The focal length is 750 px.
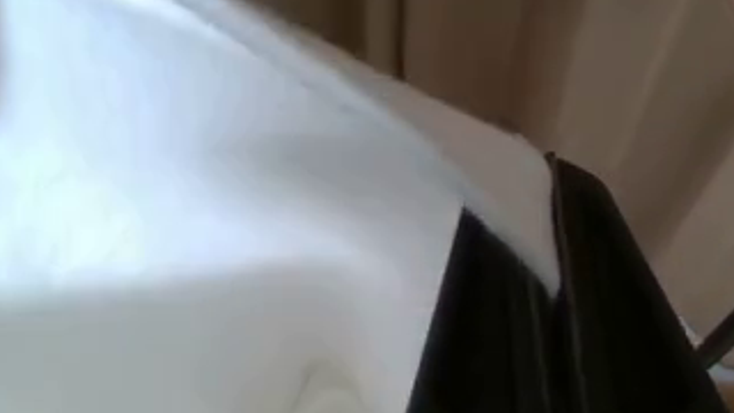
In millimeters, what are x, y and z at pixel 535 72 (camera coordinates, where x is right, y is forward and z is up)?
(203, 878, 161)

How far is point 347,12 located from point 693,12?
440 mm

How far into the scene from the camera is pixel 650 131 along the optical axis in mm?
897

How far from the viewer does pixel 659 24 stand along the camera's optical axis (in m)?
0.763

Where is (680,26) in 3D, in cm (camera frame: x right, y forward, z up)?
(33.4, 76.0, 19.3)

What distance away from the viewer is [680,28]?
0.762 m

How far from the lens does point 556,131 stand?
2.975 ft

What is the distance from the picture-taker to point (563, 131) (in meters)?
0.907

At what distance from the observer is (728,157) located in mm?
793

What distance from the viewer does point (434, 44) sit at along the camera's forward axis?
2.901 ft

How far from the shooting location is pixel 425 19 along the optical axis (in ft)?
2.780

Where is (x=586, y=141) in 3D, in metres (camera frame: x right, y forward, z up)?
(0.282, 0.932, 0.084)

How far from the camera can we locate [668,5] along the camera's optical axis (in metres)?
0.741
